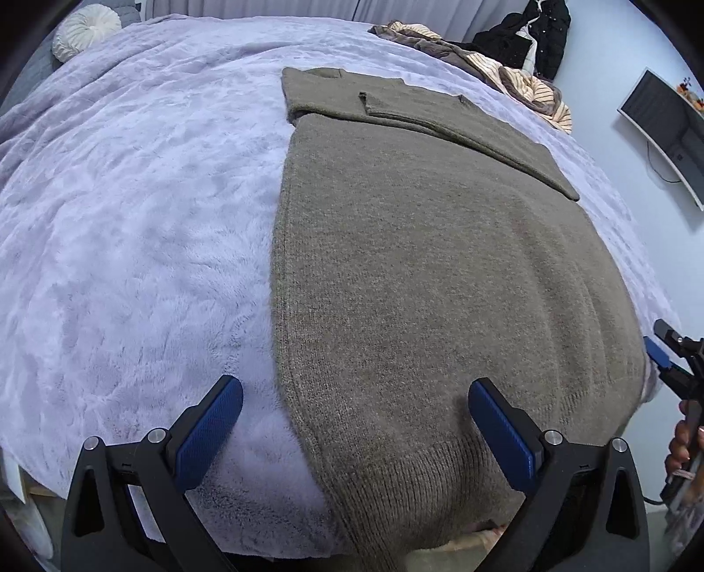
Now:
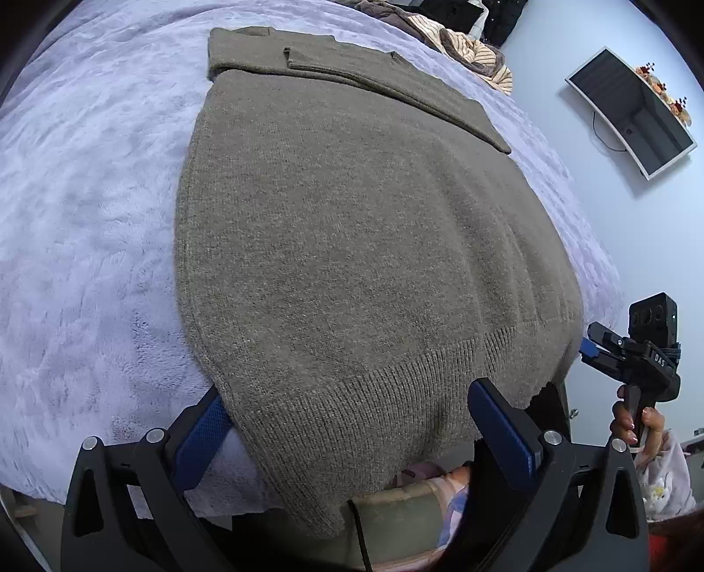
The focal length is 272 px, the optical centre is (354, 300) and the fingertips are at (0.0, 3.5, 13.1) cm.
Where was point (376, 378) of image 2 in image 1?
[463, 444]
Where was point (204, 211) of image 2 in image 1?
[303, 269]
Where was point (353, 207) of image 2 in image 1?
[448, 272]
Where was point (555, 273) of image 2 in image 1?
[624, 331]
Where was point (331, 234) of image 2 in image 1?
[428, 300]
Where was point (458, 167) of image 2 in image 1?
[538, 225]
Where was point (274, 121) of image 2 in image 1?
[363, 174]
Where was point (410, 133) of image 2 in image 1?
[492, 189]
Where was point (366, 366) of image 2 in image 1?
[455, 432]
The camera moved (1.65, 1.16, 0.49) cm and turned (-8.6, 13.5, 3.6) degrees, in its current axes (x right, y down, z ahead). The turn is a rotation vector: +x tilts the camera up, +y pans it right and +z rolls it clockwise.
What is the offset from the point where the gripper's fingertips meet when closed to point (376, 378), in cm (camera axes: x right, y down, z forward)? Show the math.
Match in image 1: (463, 444)
Lens distortion: too large to triangulate
Depth by eye: about 11.4 cm
Right of the camera: about 1.0 cm
Down from the camera: about 3.4 cm
Offset = (right, down, depth) - fingertips = (1.0, 3.4, 11.4) - (0.0, 3.5, 13.1) = (1.0, -0.1, -1.7) cm
Would the fingertips close on that exact spot? yes
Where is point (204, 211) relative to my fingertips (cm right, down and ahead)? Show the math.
Match in image 1: (303, 269)
Lens distortion: too large to triangulate
Depth by eye: about 11.1 cm
Right of the camera: about -7.2 cm
Down from the camera: about -4.2 cm
Offset = (right, down, depth) - fingertips = (-7.2, -4.2, 11.1) - (0.0, 3.5, 13.1) = (-7.2, -7.7, -2.0) cm
Would the fingertips close on that exact spot? no
